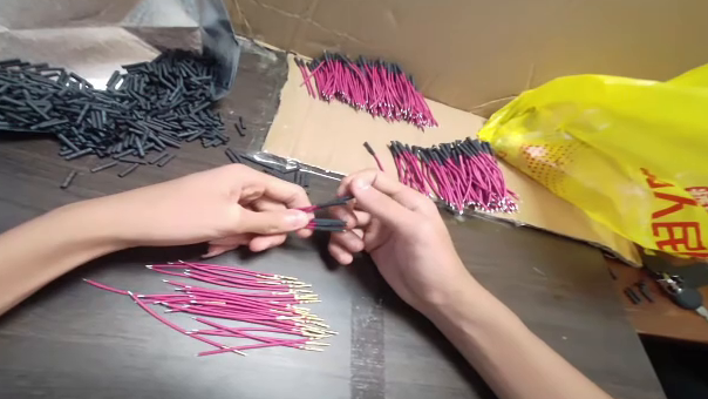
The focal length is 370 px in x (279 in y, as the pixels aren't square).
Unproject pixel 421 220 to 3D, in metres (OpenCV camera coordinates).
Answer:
(0.040, 0.017, 0.232)

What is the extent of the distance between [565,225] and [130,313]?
416 millimetres

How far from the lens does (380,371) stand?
240mm

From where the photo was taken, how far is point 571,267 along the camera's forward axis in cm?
39.0

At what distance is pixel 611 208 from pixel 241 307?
0.381m

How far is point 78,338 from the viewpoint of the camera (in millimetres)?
182

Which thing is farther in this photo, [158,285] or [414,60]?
[414,60]

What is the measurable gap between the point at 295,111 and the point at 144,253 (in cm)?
23.9

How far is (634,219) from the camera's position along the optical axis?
39.8 centimetres

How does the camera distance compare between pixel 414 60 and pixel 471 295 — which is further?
pixel 414 60

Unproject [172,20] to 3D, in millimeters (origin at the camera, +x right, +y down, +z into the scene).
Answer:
(-156, -203, 313)

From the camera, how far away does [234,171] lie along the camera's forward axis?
0.221 m

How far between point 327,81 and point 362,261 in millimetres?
271

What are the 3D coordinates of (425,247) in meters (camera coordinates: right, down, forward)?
(0.042, 0.039, 0.229)

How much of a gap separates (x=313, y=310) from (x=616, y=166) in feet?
1.154

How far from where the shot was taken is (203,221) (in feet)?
0.629

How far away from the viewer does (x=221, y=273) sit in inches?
9.42

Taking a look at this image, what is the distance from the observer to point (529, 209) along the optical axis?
408mm

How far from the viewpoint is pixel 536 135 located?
1.461ft

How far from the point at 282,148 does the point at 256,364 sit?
9.22 inches
